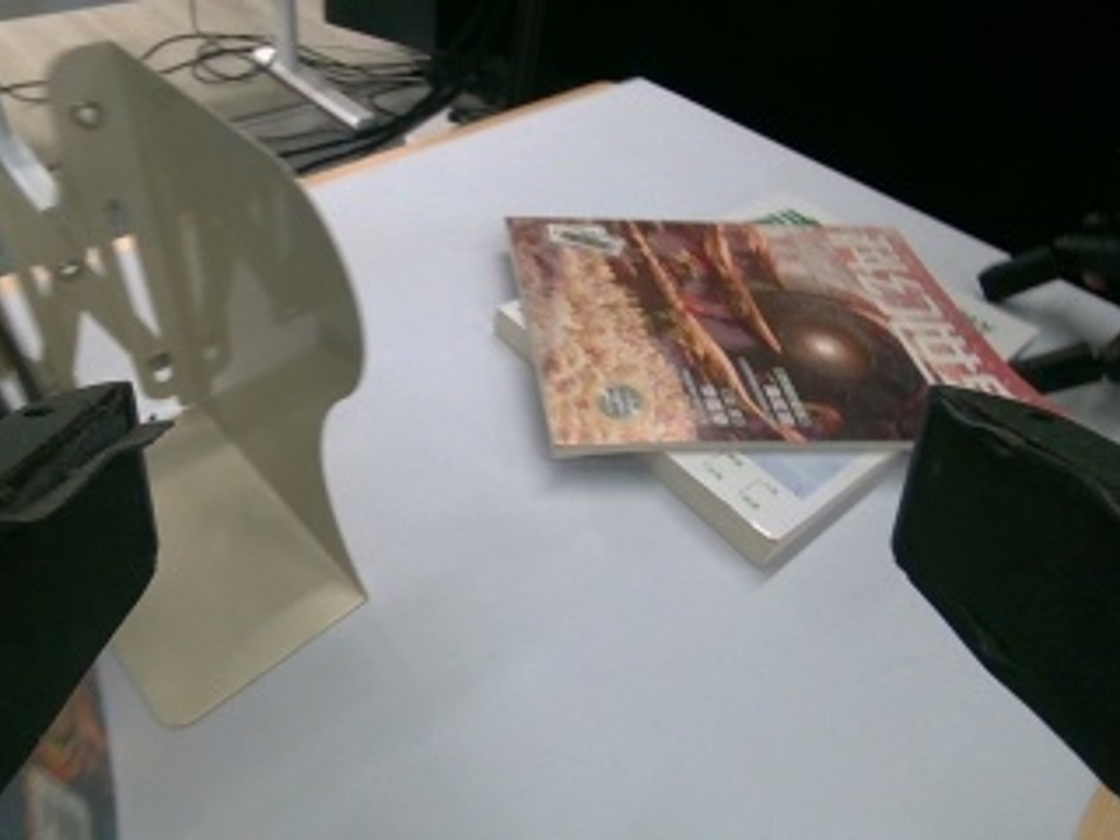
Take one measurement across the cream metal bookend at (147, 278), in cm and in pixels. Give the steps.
True span ~ 21.4 cm
Opposite edges: (53, 72), (311, 635)
Apparent span = sqrt((311 - 53)**2 + (635 - 72)**2) = 619 px
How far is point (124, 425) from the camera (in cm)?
8.3
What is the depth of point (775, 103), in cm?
146.5
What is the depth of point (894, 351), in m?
0.408
